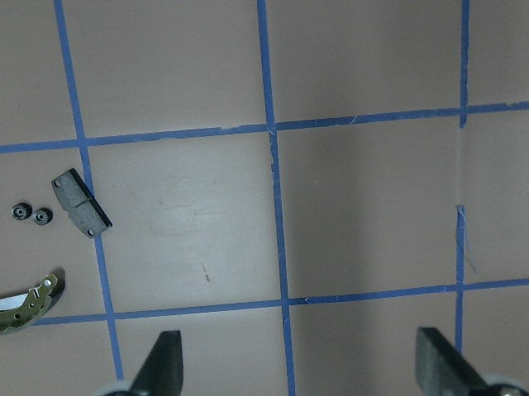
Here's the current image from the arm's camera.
Input: How far left or right should I steer the arm to line up with the small black toothed bearing gear located at (43, 214)? Report lengths in m.
Output: left by 0.302 m
Input: remaining fingertip advance to the small black toothed bearing gear located at (43, 214)? Report lengths in m.
Output: approximately 0.332 m
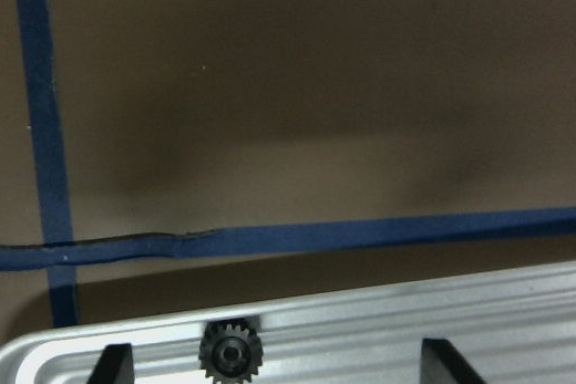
Input: How far left or right should I steer the arm to line up with the small black toothed bearing gear? Report lengths in m.
Output: left by 0.014 m
Input: remaining fingertip advance to the small black toothed bearing gear? Report lengths in m.
Output: approximately 0.025 m
